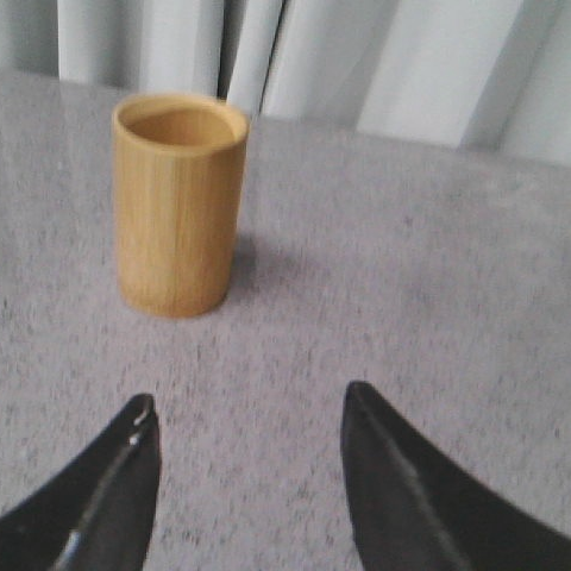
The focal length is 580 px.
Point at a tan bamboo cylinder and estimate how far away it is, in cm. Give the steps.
Pixel: (182, 220)
Edge pixels: (180, 94), (180, 317)
Apparent size = 317 - 94 = 223 px
True size ≈ 14.5 cm
Distance from the camera = focal length * true size / apparent size = 580 * 14.5 / 223 = 37.7 cm
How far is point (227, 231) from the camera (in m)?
0.371
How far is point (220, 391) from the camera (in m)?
0.349
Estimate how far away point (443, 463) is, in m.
0.084
